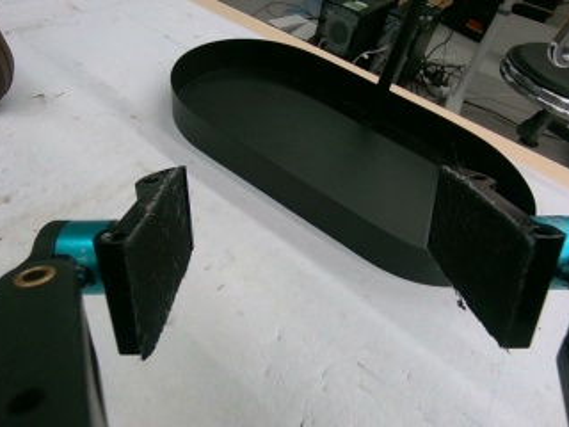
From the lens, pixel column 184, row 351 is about 18.4 centimetres away.
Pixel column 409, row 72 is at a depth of 169.2 centimetres.
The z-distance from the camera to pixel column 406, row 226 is 27.2 centimetres.
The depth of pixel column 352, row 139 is 33.1 centimetres.
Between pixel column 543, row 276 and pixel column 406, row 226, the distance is 19.7 centimetres.
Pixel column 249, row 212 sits 25.4 centimetres from the camera.
